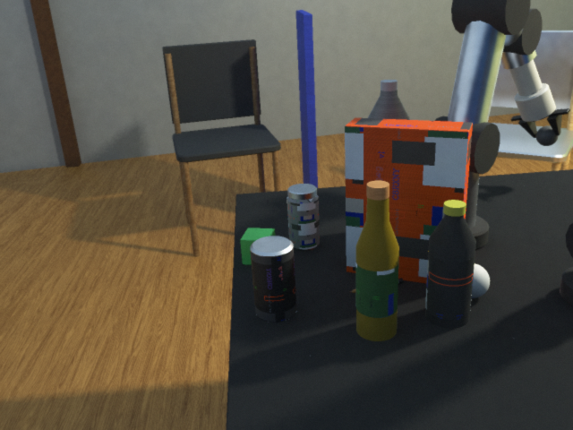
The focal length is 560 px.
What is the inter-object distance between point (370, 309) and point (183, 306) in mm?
1377

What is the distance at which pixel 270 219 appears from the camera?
1237 millimetres

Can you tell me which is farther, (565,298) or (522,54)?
(522,54)

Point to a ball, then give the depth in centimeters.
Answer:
(546,136), 127.2 centimeters

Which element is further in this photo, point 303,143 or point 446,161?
point 303,143

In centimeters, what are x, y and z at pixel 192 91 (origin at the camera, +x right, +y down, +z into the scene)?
(-43.0, -56.5, 254.9)

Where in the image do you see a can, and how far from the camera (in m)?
(273,279), 0.828 m

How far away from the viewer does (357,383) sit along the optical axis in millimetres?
724

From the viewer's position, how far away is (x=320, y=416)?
674 mm

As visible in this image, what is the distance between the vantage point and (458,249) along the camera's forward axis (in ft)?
2.54

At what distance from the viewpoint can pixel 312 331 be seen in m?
0.84

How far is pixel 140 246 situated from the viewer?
2554 mm

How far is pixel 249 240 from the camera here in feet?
3.35

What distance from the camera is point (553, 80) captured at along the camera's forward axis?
7.442ft

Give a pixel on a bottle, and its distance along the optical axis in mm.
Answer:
(450,269), 788 mm

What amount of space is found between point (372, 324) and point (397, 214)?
209 mm

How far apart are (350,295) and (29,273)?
1.88m

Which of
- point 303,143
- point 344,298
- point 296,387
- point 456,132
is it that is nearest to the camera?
point 296,387

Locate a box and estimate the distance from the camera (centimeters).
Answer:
[413,176], 88.4 centimeters

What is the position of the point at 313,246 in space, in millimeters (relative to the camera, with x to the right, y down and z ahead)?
(53, 62, 1083)

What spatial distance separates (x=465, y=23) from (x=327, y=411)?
70.2cm
